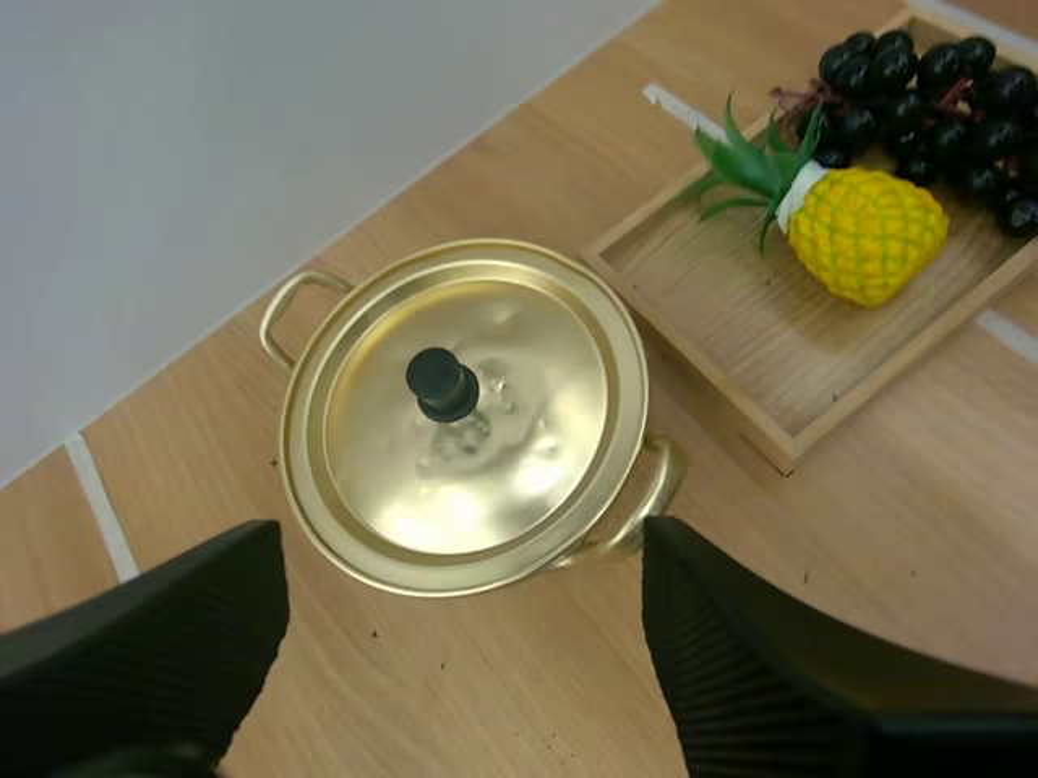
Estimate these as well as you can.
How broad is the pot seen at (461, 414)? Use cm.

Approx. 17 centimeters

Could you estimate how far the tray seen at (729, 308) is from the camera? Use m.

Approx. 0.34 meters

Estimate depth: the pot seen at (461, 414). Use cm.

Approx. 27 centimeters

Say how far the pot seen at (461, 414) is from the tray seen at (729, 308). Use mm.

Approx. 164 millimeters

